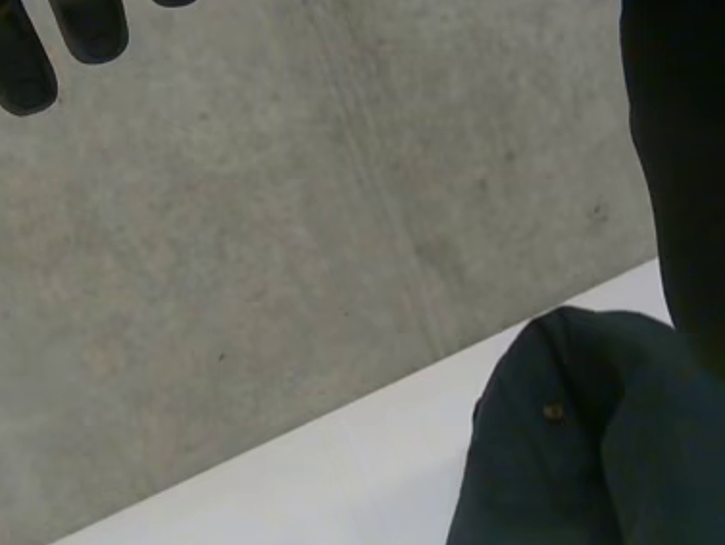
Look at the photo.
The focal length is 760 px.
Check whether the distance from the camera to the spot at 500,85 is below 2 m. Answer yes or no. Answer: yes
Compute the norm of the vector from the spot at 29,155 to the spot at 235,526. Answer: 0.364 m
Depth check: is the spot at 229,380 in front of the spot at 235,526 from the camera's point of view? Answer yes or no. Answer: no
